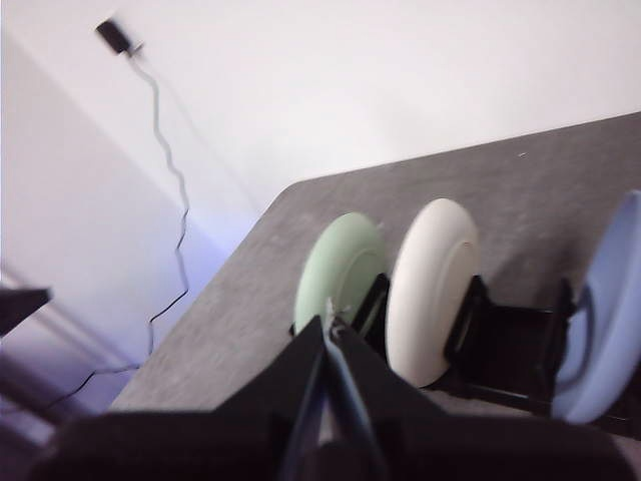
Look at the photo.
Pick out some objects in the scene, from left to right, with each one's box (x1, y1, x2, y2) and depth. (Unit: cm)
- black power adapter: [95, 19, 133, 55]; 114.1 cm
- green plate: [293, 212, 387, 334]; 51.3 cm
- white plate: [386, 198, 478, 387]; 40.7 cm

